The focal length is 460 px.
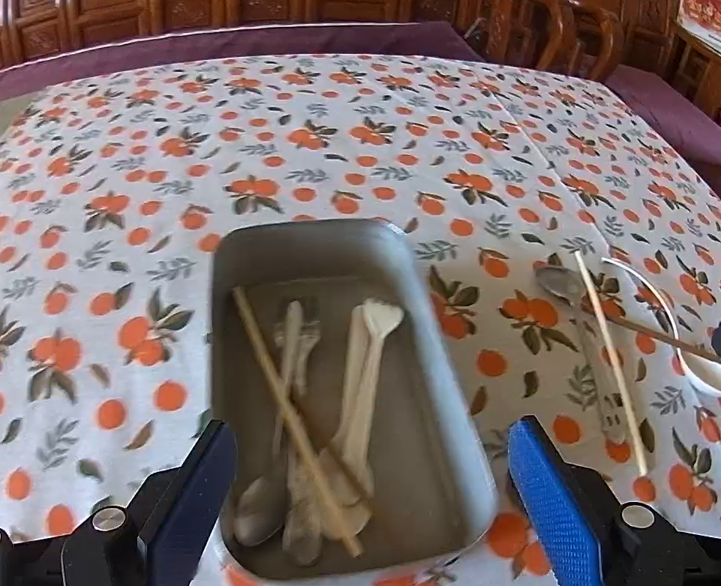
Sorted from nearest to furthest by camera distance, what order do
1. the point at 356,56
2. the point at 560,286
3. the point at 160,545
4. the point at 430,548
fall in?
the point at 160,545 → the point at 430,548 → the point at 560,286 → the point at 356,56

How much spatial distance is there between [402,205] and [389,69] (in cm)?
33.5

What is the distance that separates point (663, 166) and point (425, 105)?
34.9 centimetres

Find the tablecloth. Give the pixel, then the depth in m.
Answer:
[76,262], 0.328 m

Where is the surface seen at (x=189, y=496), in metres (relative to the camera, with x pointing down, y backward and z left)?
(0.042, -0.085, 0.036)

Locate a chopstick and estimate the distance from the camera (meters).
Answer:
[610,367], 0.300 meters

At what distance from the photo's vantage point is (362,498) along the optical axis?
0.225m

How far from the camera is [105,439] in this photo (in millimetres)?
237

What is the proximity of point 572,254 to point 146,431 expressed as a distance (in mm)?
363

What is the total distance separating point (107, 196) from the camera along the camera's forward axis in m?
0.385

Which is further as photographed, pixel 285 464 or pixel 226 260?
pixel 226 260

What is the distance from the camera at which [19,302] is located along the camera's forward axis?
29.6 centimetres

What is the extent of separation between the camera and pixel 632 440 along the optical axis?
26.1cm

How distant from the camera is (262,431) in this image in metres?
0.251

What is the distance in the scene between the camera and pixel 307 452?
0.229 m

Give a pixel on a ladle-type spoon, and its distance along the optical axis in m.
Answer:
(706, 374), 0.288 m

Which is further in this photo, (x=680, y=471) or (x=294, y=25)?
(x=294, y=25)

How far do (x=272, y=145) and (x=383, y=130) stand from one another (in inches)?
4.89

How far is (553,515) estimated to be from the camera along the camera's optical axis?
8.1 centimetres

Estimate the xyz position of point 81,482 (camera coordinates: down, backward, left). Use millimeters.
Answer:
(108, -216, 163)
